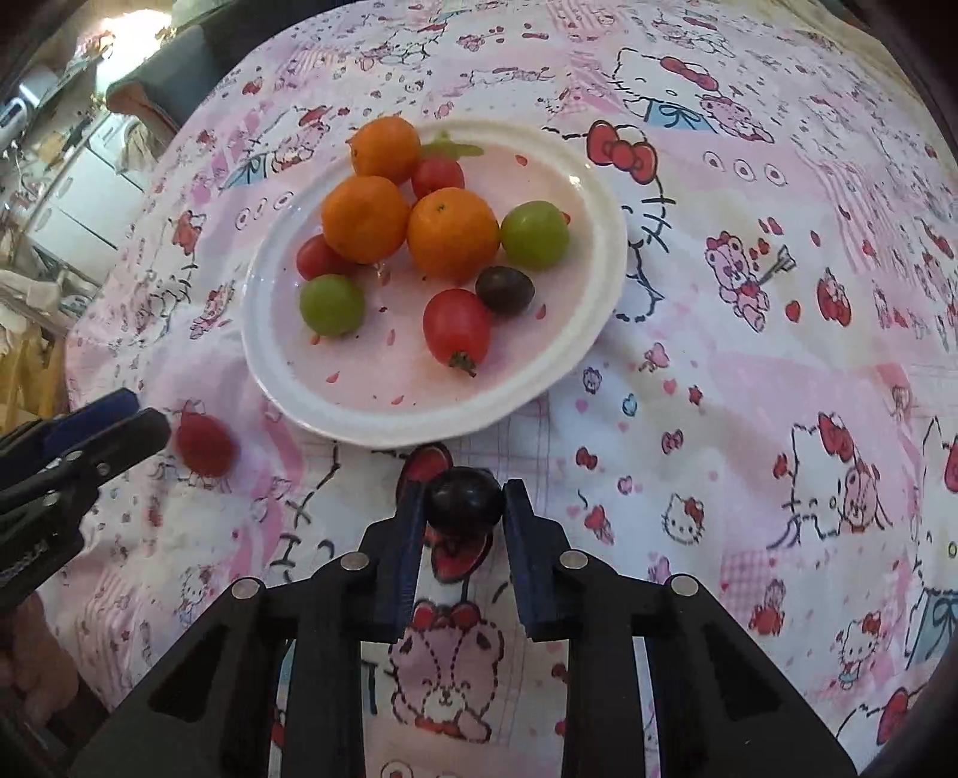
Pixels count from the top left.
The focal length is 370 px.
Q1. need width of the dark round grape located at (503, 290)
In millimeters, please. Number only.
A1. 25

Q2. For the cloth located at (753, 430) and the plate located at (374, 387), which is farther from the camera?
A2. plate

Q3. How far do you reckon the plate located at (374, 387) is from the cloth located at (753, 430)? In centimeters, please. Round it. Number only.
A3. 16

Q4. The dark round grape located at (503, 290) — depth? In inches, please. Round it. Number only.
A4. 6

